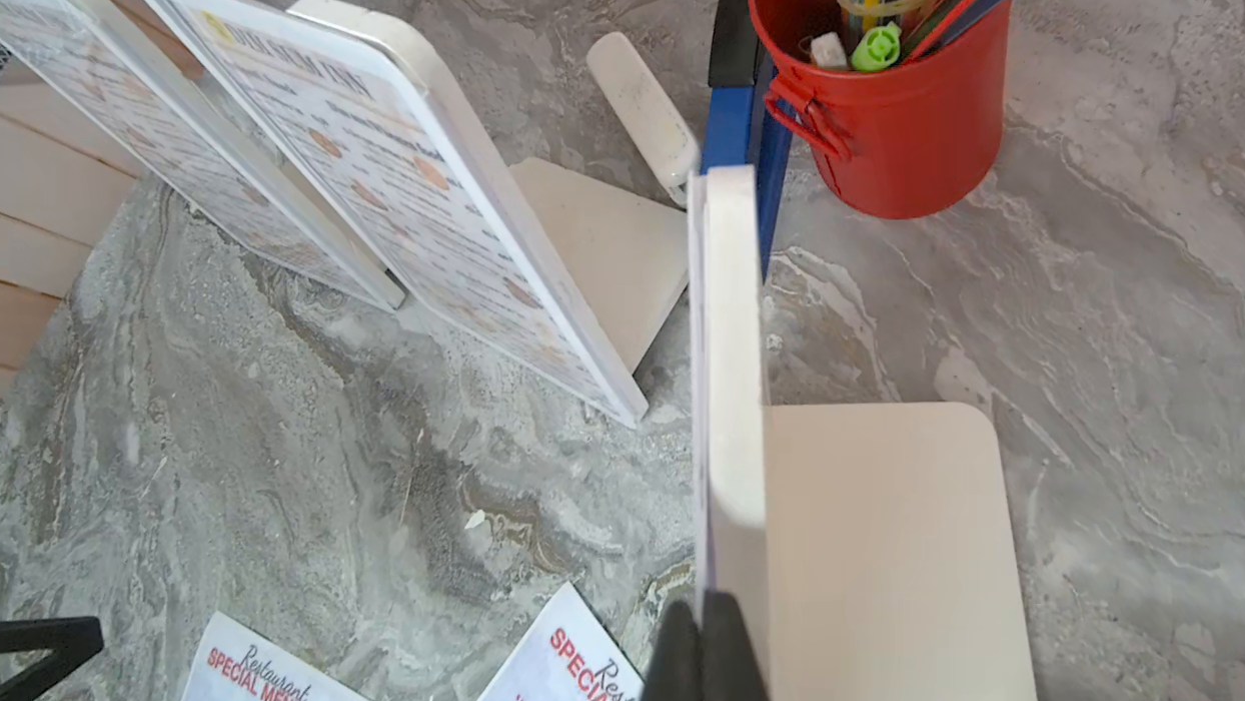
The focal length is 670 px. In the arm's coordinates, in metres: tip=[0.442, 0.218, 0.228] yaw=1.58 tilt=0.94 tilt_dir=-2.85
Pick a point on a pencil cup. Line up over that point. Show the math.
Pencil cup: at (901, 131)
Going straight down, the gripper lands at: (892, 604)
Error right in the image: about 0.028 m
Error up in the image: about 0.157 m
Image right, in the arm's axes = (cos(yaw), sin(yaw)) = (cos(1.58), sin(1.58)) = (-0.009, 1.000)
Image up, in the arm's axes = (-sin(yaw), cos(yaw)) = (-1.000, -0.009)
Move = error right * image right + error up * image up = 0.028 * (-0.009, 1.000) + 0.157 * (-1.000, -0.009) = (-0.157, 0.027) m
Target = tip + move = (0.442, 0.218) + (-0.157, 0.027) = (0.285, 0.245) m
Length of the move = sqrt((-0.157)^2 + 0.027^2) = 0.159 m
Lined up before the move (within 0.02 m)? 0.159 >= 0.02, so no
